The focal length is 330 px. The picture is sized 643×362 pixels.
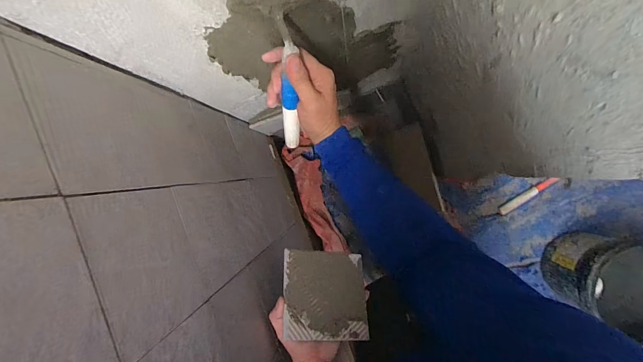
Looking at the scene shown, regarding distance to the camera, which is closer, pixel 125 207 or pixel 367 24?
pixel 125 207

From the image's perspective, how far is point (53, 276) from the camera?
232 mm

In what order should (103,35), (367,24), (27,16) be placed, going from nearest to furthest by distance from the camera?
(27,16), (103,35), (367,24)

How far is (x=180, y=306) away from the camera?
35.6 cm

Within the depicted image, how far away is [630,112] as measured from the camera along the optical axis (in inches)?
10.97

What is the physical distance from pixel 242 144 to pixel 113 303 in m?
0.532

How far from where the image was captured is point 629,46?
26.1 cm

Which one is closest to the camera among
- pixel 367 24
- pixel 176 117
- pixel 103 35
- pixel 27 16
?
pixel 27 16

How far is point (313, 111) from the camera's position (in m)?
0.411

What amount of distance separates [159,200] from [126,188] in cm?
5.0

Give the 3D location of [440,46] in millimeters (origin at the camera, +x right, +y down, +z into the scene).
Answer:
(236, -265, 647)

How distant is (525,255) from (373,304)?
69.7 cm

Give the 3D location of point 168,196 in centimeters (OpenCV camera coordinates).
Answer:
(-19.0, 2.0, 40.5)

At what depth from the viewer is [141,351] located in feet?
0.941

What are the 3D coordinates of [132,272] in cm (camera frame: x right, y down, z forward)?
(-17.6, 8.6, 30.6)

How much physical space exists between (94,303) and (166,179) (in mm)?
191

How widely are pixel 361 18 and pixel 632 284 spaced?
4.488ft

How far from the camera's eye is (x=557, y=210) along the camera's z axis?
1.337 m

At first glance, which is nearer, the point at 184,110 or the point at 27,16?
the point at 27,16

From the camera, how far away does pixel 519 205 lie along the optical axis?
133.0cm

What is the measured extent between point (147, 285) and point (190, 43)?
29.2 cm

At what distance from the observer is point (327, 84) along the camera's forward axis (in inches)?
16.43

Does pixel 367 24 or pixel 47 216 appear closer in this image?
pixel 47 216
